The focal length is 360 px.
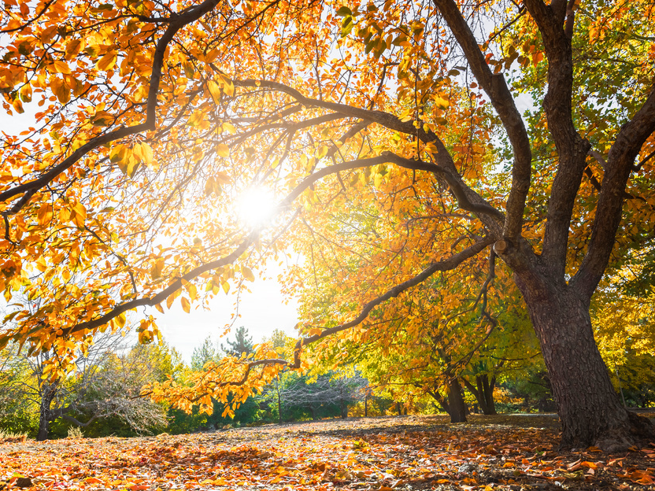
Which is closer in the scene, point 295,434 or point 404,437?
point 404,437

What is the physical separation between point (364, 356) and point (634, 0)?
10572 millimetres

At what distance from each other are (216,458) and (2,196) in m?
5.13

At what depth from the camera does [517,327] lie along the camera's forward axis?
36.6 ft

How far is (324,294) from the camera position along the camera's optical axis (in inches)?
492

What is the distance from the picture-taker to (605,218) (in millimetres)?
4074

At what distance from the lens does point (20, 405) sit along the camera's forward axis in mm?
15602

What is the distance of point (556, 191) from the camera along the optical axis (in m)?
4.26

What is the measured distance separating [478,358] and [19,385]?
17580 mm

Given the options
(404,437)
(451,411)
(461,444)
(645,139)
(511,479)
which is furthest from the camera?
(451,411)

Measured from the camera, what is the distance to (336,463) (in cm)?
463

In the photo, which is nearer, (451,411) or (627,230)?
(627,230)

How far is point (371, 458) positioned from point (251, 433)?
8385 millimetres

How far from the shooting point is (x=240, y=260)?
182 inches

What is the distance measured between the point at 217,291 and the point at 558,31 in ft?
13.7

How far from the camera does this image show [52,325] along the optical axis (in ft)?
9.20

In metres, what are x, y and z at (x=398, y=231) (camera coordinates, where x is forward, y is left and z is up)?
(6.99, -1.37, 0.27)

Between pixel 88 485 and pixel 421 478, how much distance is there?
345 centimetres

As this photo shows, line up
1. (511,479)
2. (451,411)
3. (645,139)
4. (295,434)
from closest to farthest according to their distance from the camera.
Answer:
(511,479) < (645,139) < (295,434) < (451,411)

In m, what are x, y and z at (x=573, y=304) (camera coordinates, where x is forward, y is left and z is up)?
(4.06, -2.74, -0.66)

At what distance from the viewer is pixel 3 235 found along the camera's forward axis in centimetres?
264

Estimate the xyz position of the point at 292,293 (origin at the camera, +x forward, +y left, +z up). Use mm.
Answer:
(8982, 865, -1173)

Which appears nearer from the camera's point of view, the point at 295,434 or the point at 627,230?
the point at 627,230
